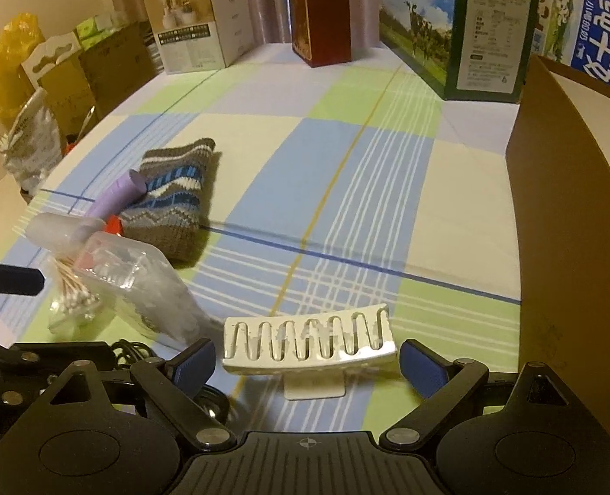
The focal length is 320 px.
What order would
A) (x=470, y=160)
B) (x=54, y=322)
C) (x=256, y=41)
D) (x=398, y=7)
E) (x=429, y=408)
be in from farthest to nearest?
1. (x=256, y=41)
2. (x=398, y=7)
3. (x=470, y=160)
4. (x=54, y=322)
5. (x=429, y=408)

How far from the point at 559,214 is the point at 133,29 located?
1415mm

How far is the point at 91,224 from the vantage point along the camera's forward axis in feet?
0.74

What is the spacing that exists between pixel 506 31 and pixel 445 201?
258mm

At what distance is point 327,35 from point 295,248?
0.35 m

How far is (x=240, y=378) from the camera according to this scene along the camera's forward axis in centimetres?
18.0

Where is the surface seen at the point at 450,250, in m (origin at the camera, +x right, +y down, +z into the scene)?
(0.106, 0.002, 0.221)

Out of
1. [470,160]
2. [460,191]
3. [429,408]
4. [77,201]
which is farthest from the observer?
[77,201]

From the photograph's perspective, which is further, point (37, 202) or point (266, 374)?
point (37, 202)

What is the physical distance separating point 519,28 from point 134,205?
473 millimetres

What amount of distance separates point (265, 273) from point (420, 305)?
108 millimetres

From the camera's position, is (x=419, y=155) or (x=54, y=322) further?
(x=419, y=155)

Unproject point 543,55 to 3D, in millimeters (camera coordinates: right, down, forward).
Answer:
(356, -297, 323)

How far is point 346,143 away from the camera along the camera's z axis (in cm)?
30.9

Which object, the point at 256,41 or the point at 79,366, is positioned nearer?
the point at 79,366

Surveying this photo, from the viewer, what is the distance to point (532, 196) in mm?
198

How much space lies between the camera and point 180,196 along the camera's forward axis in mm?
249

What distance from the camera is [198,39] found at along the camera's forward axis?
17.27 inches

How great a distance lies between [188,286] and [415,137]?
257 millimetres

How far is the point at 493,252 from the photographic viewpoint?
0.707 ft

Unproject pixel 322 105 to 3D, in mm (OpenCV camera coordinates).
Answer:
(21, -171, 362)

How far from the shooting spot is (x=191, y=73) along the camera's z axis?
0.49 m

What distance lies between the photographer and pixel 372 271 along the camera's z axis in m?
0.22
